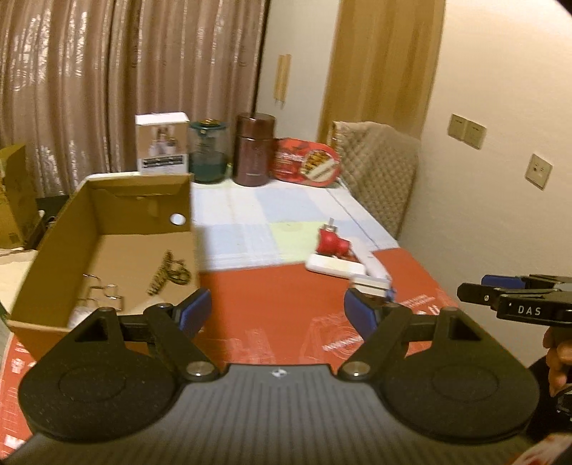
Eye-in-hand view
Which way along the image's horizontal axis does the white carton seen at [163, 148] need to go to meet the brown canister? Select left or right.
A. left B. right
B
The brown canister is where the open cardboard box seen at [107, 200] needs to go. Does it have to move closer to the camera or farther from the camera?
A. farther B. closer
A
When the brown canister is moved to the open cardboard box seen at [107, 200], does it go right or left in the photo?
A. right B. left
B
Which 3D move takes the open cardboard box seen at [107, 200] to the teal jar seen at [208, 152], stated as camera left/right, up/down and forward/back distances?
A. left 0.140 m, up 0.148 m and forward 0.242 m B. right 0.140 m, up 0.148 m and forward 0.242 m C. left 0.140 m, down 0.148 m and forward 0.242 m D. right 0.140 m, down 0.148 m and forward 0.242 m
B
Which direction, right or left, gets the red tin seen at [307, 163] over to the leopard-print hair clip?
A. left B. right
A
